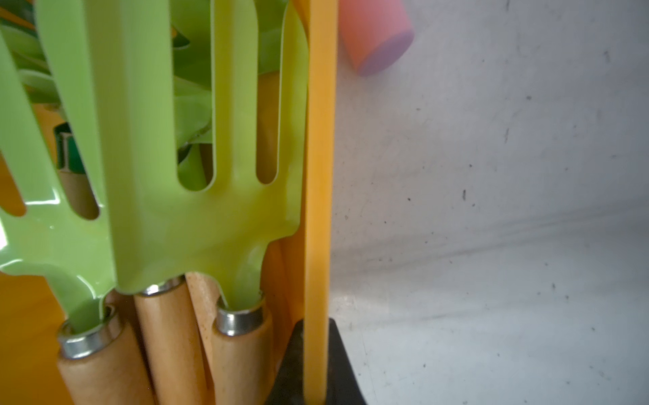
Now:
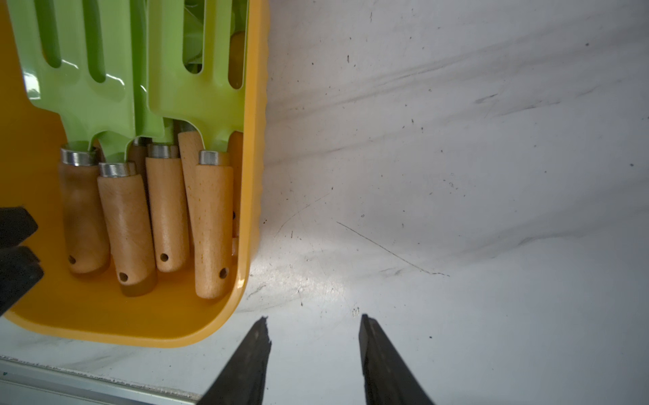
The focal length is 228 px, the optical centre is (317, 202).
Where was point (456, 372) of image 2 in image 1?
out of view
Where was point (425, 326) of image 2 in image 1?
out of view
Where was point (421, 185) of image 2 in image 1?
[554, 372]
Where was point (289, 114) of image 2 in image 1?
[369, 266]
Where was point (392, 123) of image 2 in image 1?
[521, 288]
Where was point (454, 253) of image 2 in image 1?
out of view
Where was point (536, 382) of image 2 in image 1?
out of view
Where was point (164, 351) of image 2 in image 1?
out of view
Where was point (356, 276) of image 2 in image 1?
out of view
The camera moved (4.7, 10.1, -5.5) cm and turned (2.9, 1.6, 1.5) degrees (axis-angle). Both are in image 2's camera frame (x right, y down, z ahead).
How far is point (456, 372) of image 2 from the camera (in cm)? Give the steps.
Match in image 1: out of view, so can't triangulate
Depth: about 18.9 cm
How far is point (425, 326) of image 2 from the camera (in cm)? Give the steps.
Match in image 1: out of view, so can't triangulate
Depth: about 18.7 cm
